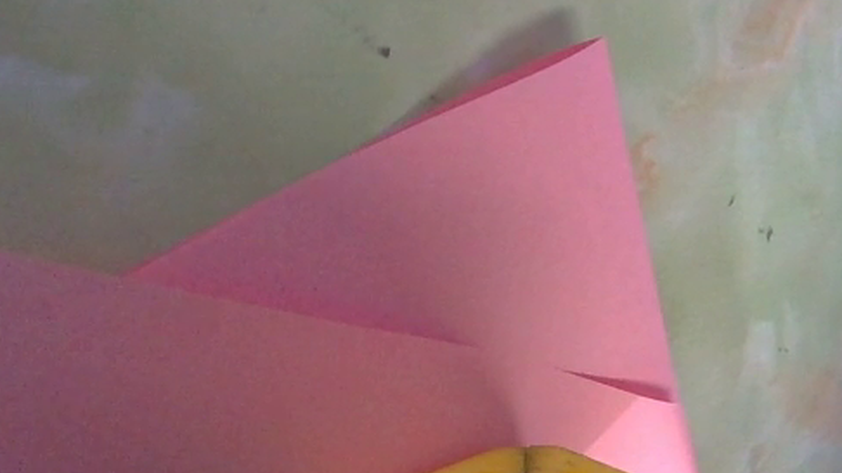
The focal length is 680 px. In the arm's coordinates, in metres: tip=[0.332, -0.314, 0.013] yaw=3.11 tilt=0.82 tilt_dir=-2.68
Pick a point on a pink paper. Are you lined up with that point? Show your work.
Pink paper: pixel (484, 260)
Where the gripper would land if it went straight down: (525, 437)
Error right in the picture ≈ -0.010 m
Error up in the picture ≈ 0.027 m
Picture right, in the arm's axes = (cos(yaw), sin(yaw)) = (cos(3.11), sin(3.11)) = (-1.000, 0.032)
Picture up, in the arm's axes = (-sin(yaw), cos(yaw)) = (-0.032, -1.000)
Move = error right * picture right + error up * picture up = -0.010 * (-1.000, 0.032) + 0.027 * (-0.032, -1.000) = (0.009, -0.027) m
Goal = tip + move = (0.332, -0.314) + (0.009, -0.027) = (0.341, -0.341) m
Length of the move = sqrt(0.009^2 + (-0.027)^2) = 0.028 m
Lined up (within 0.02 m)? 0.028 >= 0.02, so no
